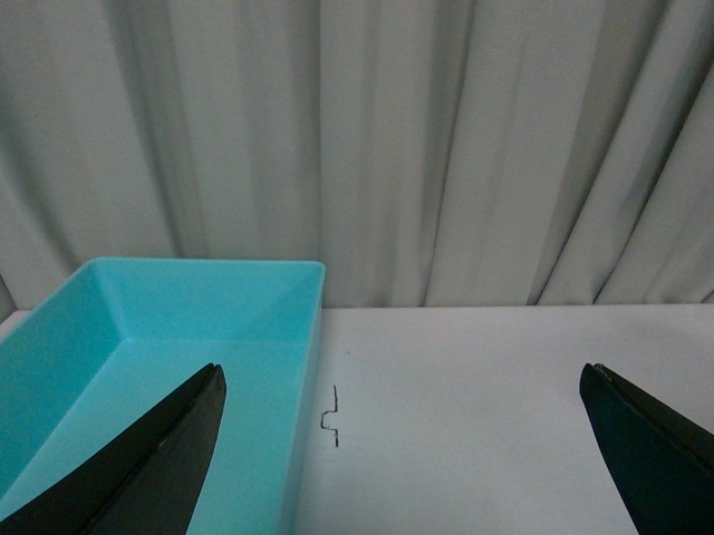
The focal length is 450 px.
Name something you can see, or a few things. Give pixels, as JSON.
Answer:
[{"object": "turquoise bin", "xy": [202, 292]}]

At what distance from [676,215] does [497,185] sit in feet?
0.68

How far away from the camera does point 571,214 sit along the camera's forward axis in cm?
49.7

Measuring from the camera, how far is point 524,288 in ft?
1.80

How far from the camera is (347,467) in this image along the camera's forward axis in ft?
1.20

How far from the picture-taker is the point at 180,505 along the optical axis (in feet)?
0.27

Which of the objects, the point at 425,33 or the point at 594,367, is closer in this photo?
the point at 594,367

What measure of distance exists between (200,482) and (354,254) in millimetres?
425

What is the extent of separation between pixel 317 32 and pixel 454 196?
7.97 inches

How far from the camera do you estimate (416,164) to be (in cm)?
44.5

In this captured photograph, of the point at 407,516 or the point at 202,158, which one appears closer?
the point at 407,516

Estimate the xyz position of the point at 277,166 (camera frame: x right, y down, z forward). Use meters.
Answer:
(-0.080, -0.108, 0.447)

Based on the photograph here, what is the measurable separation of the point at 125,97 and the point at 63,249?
21.1 centimetres

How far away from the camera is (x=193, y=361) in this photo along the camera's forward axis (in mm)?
465

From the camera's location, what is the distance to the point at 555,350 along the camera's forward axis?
19.65 inches

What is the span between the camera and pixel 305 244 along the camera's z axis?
506mm

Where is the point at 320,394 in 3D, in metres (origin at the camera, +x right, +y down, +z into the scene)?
(-0.035, 0.117, 0.434)

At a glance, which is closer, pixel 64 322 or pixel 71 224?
pixel 64 322
